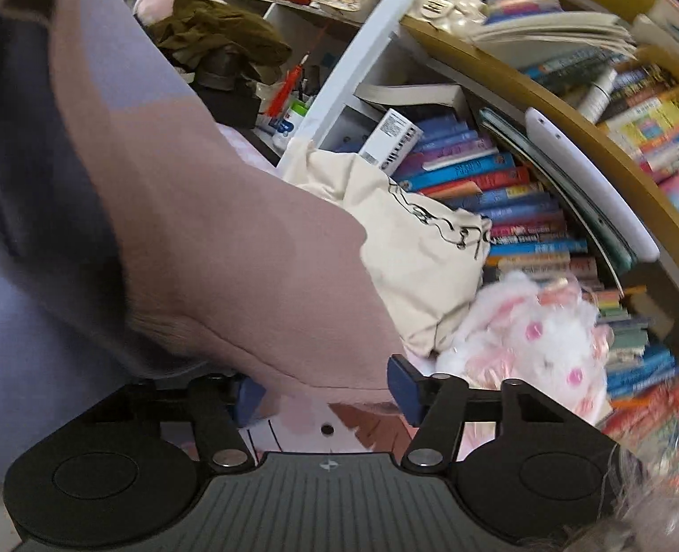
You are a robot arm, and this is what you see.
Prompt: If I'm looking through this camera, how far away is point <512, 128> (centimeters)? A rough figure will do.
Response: 36

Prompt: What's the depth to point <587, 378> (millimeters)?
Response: 233

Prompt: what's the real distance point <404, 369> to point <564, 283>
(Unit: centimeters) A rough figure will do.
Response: 25

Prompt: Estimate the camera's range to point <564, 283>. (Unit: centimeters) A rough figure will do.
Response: 27

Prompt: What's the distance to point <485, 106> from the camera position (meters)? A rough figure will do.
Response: 0.45

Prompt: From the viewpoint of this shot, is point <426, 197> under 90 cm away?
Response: Yes

